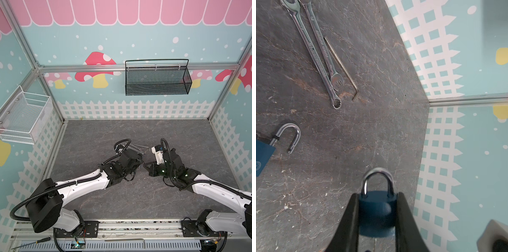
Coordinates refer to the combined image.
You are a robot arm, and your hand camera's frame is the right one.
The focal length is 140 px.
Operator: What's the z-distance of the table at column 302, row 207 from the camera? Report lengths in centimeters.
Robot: 21.3 cm
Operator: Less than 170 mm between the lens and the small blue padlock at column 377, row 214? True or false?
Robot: True
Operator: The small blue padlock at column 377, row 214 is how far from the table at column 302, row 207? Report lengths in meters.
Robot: 0.189 m
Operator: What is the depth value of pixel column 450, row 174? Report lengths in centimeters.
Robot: 62.6 cm
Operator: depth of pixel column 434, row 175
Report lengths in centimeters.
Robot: 65.6 cm
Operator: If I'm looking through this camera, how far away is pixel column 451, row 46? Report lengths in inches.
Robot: 19.9 in
